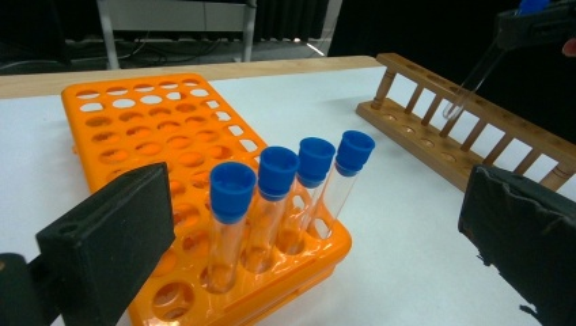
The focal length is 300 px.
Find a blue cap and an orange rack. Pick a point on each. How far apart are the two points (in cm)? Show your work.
Blue cap: pixel (232, 177), depth ~ 10.5 cm
Orange rack: pixel (148, 120), depth ~ 23.6 cm
Difference in the image plane ~ 10.1 cm
Depth difference = 23.6 - 10.5 = 13.1 cm
Straight-line distance = sqrt(difference in the image plane**2 + depth difference**2) = sqrt(10.1**2 + 13.1**2) = 16.5 cm
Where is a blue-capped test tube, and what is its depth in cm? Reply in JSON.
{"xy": [356, 146], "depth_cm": 14.0}
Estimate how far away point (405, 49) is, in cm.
121.7
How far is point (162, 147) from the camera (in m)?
0.21
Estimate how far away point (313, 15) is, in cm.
243.8
